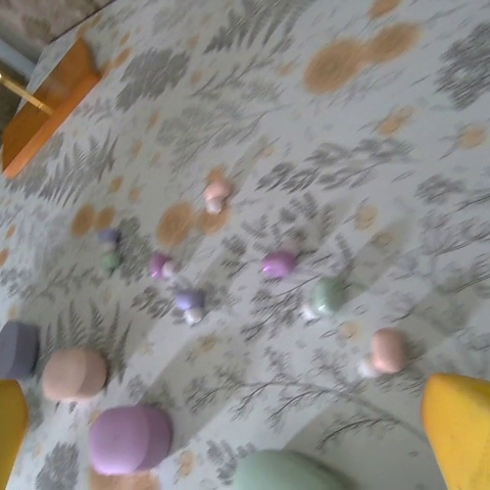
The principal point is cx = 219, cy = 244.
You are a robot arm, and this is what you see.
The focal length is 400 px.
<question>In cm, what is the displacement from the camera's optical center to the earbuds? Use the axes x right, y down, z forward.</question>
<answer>(3.6, 1.4, 24.5)</answer>
